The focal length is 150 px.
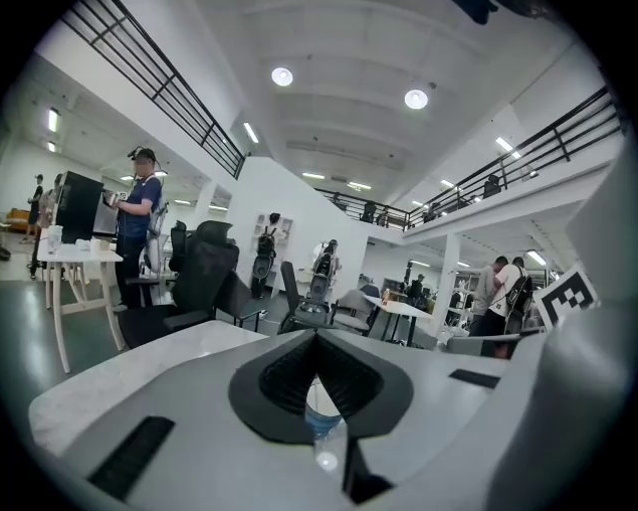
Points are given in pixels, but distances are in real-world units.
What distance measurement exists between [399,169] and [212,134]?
6468 millimetres

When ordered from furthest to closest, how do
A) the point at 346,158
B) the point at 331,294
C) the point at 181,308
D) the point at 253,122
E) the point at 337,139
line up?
the point at 346,158
the point at 337,139
the point at 253,122
the point at 331,294
the point at 181,308

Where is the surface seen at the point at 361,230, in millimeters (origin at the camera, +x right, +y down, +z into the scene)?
(1001, -586, 3498)

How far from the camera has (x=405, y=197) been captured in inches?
239.43

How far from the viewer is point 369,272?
518.6 centimetres

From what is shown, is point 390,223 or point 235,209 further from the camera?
point 390,223

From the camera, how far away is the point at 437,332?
242.8cm

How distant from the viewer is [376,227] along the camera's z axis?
475.1 centimetres

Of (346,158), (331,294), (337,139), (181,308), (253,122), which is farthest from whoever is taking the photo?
(346,158)

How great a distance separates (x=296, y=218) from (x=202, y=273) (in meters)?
2.835

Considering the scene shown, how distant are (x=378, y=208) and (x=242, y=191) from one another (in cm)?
450.3

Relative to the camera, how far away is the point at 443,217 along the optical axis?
272.7 centimetres

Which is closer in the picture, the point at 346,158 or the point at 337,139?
the point at 337,139

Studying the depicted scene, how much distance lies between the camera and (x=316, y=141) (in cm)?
517.4

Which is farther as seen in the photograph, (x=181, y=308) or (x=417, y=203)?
(x=417, y=203)

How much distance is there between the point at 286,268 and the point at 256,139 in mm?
6137

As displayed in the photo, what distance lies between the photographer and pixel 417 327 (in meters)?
3.171

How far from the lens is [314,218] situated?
3.474 meters

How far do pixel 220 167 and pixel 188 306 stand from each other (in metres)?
3.677

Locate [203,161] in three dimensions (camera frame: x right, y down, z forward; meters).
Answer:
(-2.480, -2.035, 2.477)

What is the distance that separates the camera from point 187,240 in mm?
2137

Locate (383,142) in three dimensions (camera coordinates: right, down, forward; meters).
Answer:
(2.265, -3.983, 4.384)

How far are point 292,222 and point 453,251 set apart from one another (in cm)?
352.9
